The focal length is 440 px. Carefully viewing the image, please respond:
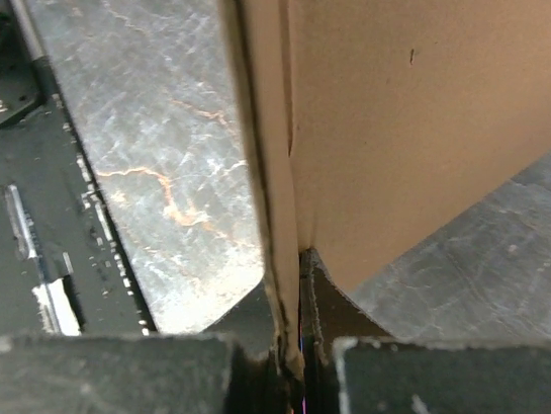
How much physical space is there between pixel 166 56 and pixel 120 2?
85 mm

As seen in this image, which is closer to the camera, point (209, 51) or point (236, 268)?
point (236, 268)

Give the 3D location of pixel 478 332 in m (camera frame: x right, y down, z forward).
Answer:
(0.119, 0.073, 0.247)

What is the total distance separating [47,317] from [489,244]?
1.020 feet

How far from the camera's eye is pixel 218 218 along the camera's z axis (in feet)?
1.04

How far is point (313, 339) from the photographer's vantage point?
7.6 centimetres

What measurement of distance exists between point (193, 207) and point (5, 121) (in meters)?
0.20

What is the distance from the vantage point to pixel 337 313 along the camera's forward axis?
0.293ft

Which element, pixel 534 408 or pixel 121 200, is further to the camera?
pixel 121 200

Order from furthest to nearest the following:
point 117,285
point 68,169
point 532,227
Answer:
1. point 68,169
2. point 117,285
3. point 532,227

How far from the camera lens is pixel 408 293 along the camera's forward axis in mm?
265

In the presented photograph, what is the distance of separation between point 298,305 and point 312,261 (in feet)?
0.10

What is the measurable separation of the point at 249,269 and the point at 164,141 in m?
0.13

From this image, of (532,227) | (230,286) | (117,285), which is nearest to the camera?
(532,227)

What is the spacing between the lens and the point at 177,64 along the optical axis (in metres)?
0.37

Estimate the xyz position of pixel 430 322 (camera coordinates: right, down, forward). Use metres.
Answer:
(0.093, 0.069, 0.257)

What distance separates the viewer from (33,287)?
13.34 inches

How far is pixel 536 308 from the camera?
9.53 inches

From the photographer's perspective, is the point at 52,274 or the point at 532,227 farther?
the point at 52,274

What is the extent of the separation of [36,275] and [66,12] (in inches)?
9.90

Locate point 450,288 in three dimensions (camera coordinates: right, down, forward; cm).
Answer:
(10.6, 5.0, 25.9)

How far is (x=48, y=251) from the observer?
0.35 meters

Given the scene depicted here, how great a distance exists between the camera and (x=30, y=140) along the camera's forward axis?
0.39 m
